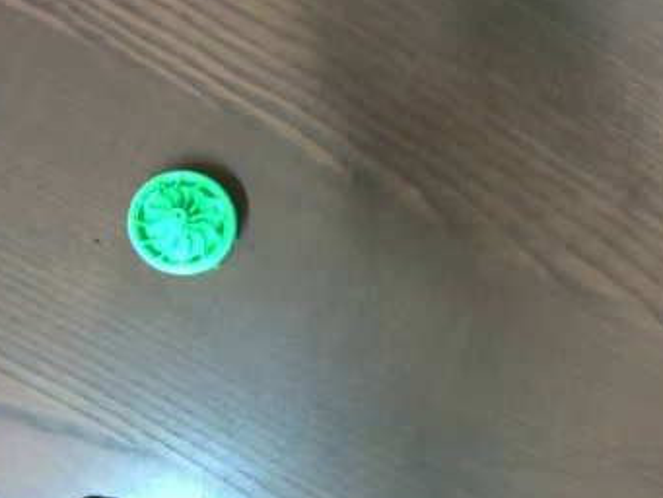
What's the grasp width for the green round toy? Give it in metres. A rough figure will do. Roughly 0.05 m
